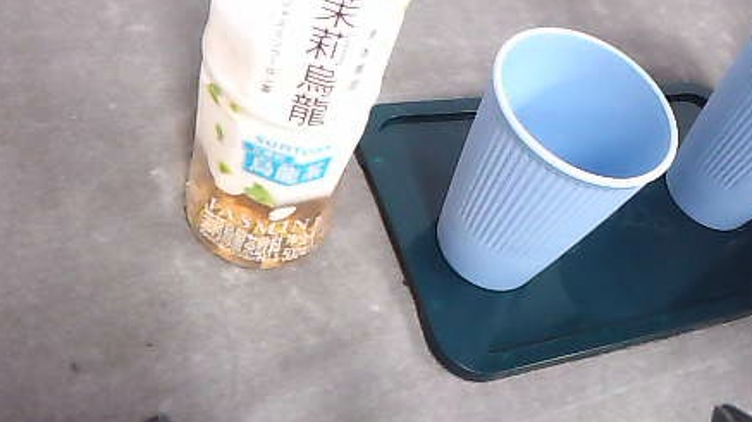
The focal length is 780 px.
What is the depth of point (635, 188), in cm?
31.7
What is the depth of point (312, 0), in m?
0.232
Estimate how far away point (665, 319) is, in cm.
42.2
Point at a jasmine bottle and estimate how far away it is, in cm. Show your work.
Location: (296, 55)
Edge pixels: (203, 32), (388, 57)
Apparent size = √((388 − 203)² + (57 − 32)²) = 187 px
Physical size ≈ 6.5 cm
Depth = focal length × physical size ÷ apparent size = 780 × 6.5 ÷ 187 = 27.1 cm
